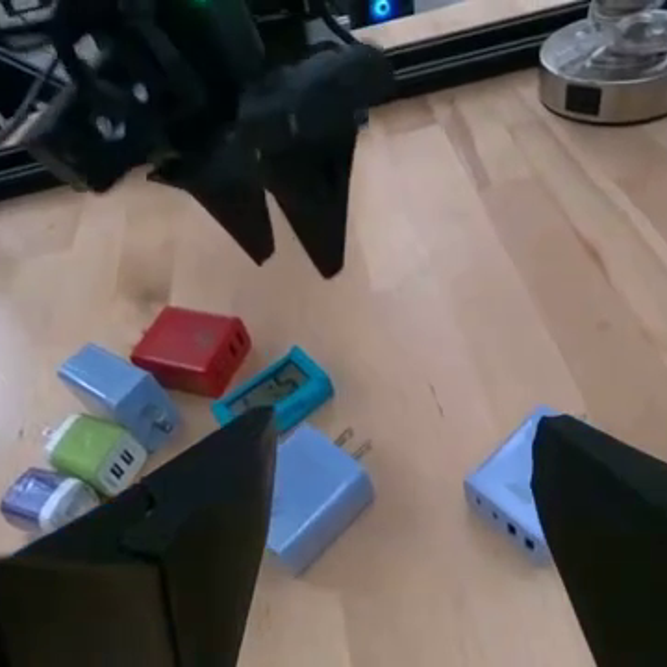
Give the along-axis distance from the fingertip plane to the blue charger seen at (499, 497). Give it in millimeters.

122 millimeters.

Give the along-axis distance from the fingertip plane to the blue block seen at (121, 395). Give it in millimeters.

186 millimeters.

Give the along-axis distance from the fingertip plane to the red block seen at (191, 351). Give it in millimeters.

231 millimeters.

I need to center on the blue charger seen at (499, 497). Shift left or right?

Right.

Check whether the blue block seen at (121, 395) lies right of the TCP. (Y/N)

N.

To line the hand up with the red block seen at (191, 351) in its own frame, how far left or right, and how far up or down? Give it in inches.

Left by 4.1 inches, down by 3.2 inches.

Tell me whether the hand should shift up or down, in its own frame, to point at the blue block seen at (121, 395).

Down.

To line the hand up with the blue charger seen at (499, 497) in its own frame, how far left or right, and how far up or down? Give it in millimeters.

Right by 53 millimeters, down by 103 millimeters.

